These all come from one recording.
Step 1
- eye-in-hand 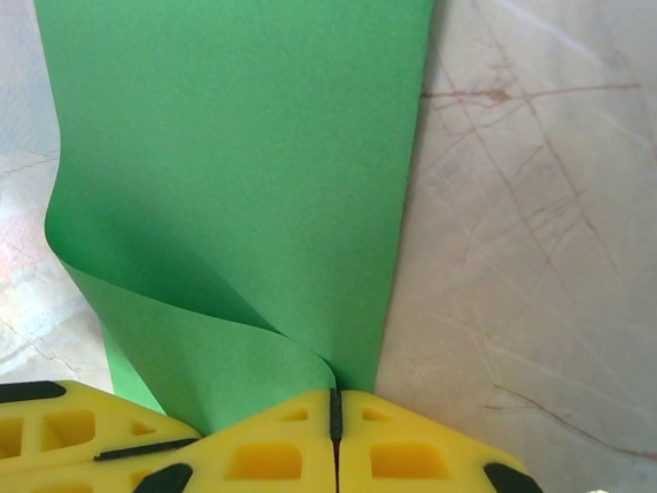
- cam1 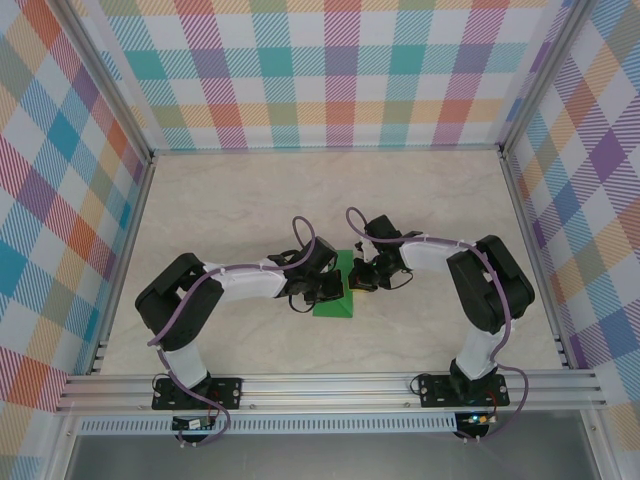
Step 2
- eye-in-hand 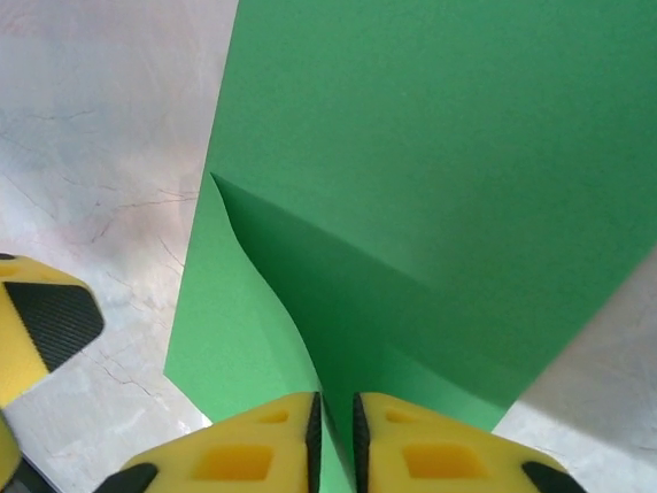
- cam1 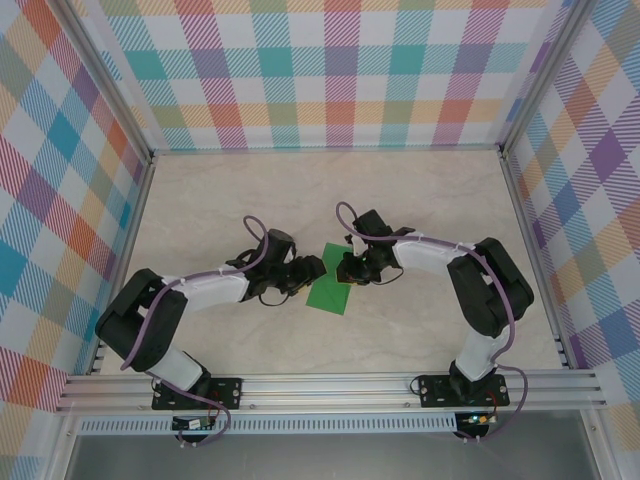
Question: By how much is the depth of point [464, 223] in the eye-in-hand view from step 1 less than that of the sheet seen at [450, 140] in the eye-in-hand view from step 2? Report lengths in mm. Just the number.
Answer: 23

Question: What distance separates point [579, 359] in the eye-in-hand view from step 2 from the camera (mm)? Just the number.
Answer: 86

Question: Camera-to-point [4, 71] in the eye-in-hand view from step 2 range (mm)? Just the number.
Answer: 176

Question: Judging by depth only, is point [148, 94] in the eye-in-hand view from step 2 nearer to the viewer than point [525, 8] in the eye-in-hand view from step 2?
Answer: no

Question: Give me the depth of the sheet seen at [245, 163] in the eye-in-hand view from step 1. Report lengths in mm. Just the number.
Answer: 84

